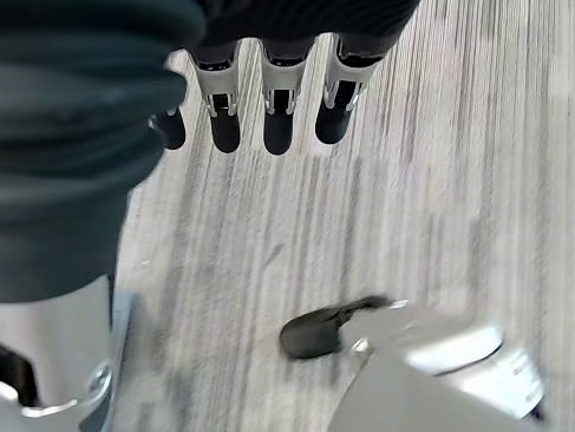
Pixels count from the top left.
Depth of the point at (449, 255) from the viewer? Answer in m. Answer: 0.605m
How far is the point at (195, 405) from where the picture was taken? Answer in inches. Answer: 21.8in
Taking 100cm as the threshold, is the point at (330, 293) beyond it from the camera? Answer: no
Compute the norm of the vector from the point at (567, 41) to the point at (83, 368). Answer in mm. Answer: 855mm
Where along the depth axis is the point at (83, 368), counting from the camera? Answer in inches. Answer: 2.8in
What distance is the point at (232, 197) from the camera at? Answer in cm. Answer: 60.7cm
